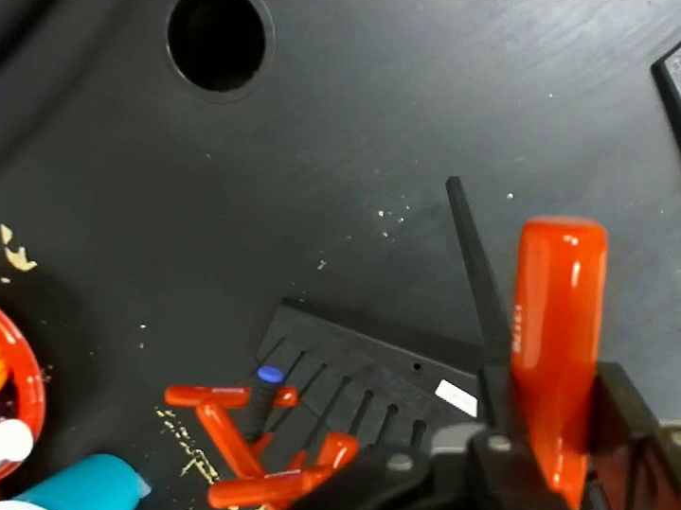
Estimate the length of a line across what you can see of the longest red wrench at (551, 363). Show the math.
True size: about 2.0 cm
Edge pixels: (511, 359), (596, 368)
Apparent size = sqrt((596 - 511)^2 + (368 - 359)^2) = 85 px
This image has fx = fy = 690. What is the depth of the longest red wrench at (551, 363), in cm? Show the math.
Distance from the camera = focal length * true size / apparent size = 690 * 2.0 / 85 = 16.2 cm
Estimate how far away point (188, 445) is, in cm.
59.3
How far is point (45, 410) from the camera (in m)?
0.596
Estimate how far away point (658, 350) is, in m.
0.541
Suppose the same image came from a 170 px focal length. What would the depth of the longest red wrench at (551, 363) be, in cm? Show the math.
Distance from the camera = focal length * true size / apparent size = 170 * 2.0 / 85 = 4.0 cm
